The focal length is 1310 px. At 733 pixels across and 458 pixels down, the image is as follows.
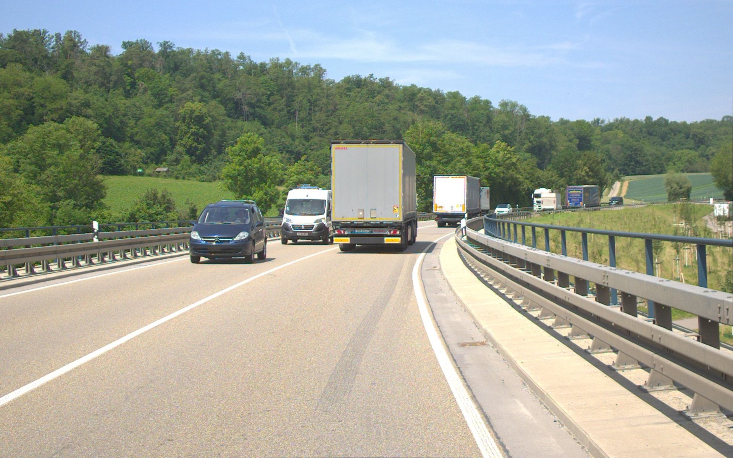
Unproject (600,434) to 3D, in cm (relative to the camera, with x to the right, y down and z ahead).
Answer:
(148, 131, 820)

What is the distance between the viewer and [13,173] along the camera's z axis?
7533 centimetres

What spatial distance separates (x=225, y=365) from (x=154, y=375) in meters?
0.96

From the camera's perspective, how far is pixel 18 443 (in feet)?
27.4

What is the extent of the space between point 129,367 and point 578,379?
4.27 metres

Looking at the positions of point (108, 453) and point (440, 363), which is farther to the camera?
point (440, 363)

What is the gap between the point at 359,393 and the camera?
1075cm

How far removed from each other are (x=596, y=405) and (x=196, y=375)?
3.95 m

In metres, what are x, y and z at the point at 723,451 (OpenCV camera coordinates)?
(2.06, 1.29, 7.50)

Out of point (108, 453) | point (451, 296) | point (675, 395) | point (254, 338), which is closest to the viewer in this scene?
point (108, 453)

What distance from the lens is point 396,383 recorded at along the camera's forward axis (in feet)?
36.9

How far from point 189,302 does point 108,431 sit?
11.8 meters

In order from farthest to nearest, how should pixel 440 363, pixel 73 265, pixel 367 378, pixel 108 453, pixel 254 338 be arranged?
pixel 73 265 → pixel 254 338 → pixel 440 363 → pixel 367 378 → pixel 108 453

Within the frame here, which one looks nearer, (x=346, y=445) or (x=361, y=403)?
(x=346, y=445)

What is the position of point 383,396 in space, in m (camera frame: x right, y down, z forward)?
(0.15, 1.37, 10.50)

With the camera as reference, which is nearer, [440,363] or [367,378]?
[367,378]

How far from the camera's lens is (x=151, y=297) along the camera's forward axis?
21597mm

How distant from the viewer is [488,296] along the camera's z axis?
2063 cm

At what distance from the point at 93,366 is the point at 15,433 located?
3701mm

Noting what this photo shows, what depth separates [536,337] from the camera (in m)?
14.2

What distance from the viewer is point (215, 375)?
1181 cm

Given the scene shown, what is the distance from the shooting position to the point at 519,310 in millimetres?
17801

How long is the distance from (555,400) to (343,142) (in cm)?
3550
